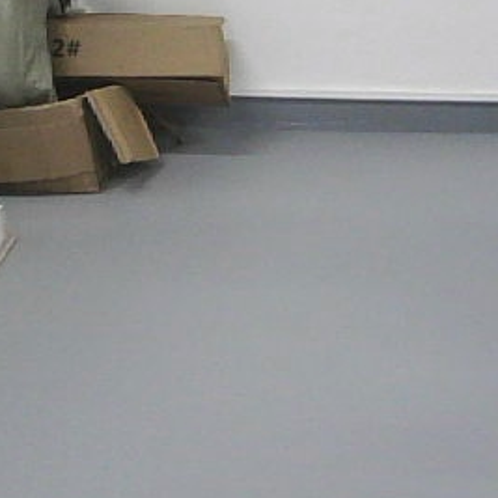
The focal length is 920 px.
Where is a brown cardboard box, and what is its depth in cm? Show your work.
Pixel: (170, 58)
Edges: (138, 13), (138, 101)
Size in the image = 101 - 13 = 88 px
True size ≈ 25.3 cm
Distance = focal length × true size / size in the image = 920 × 25.3 / 88 = 264.5 cm
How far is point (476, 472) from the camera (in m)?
1.535
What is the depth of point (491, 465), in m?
1.550
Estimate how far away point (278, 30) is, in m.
2.834
